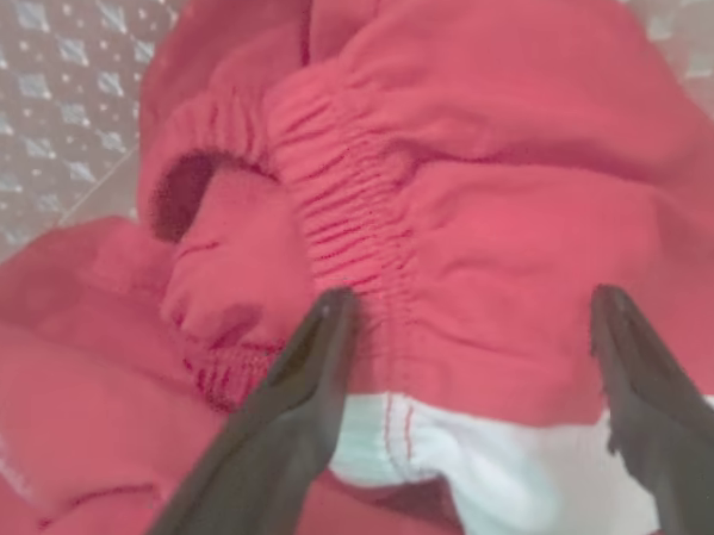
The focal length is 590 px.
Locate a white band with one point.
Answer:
(520, 472)

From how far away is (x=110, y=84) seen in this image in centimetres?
17.5

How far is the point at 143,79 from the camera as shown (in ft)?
0.574

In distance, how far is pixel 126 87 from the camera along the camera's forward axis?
17.9cm

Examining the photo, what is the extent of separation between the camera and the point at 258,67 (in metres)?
0.150

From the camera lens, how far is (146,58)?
175 millimetres

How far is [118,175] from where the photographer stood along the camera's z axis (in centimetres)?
20.0

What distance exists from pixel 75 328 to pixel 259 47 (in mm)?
82

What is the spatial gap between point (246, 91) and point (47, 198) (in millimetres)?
78

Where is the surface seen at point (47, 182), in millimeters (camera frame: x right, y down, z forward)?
(-86, -24, 185)

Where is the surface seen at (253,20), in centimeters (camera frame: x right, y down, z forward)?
(-2.7, -6.5, 15.8)

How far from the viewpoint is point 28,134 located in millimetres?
169

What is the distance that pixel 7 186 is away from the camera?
17.6 cm

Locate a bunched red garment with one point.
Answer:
(497, 168)
